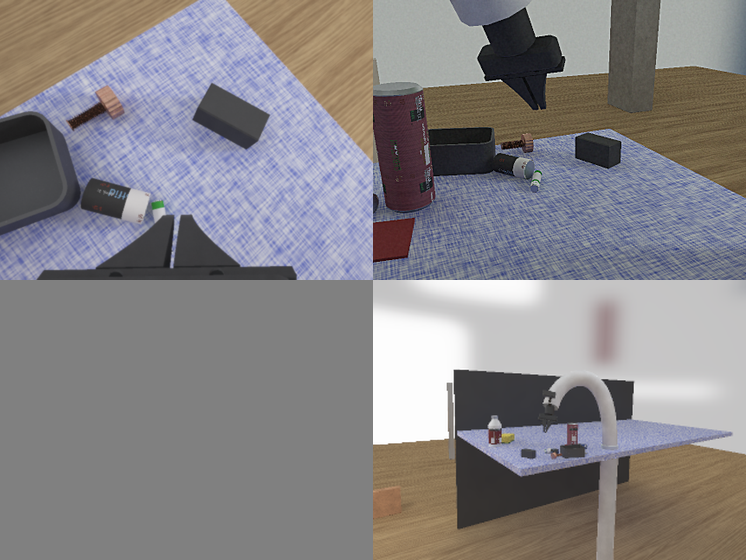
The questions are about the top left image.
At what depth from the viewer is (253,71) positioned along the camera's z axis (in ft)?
0.991

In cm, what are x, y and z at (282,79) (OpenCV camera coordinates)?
(10.4, -6.5, 30.4)

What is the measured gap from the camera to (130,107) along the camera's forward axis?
27.4cm

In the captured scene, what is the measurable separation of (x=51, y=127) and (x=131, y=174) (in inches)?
3.01

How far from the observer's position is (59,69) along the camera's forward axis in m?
1.041

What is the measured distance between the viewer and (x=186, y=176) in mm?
262

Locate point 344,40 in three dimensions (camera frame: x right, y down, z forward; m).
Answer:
(0.704, -0.440, 1.243)

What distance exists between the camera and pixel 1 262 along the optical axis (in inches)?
8.92

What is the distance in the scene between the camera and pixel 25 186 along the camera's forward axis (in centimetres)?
24.1

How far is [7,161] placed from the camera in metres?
0.244

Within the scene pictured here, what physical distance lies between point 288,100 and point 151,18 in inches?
38.90

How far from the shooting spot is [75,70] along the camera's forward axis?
1.047 m

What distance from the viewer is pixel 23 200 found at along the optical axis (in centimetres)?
23.7

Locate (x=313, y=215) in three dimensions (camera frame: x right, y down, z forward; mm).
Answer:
(121, 72, 267)
